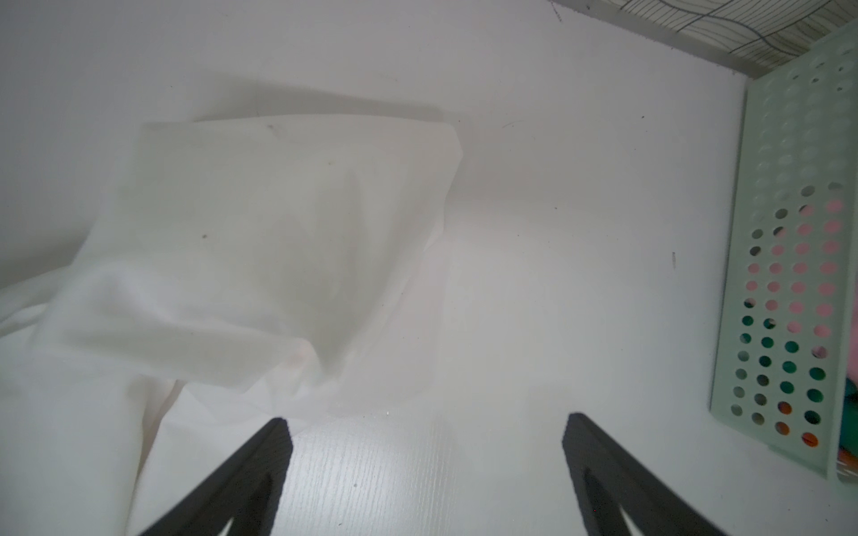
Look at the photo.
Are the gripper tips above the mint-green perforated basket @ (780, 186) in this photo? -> No.
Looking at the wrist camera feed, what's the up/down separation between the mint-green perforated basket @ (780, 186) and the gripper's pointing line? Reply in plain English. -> Moving 2.8 cm up aligns it.
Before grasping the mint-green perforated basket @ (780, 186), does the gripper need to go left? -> No
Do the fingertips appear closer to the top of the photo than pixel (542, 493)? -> Yes.
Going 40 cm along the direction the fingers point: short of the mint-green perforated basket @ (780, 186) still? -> No
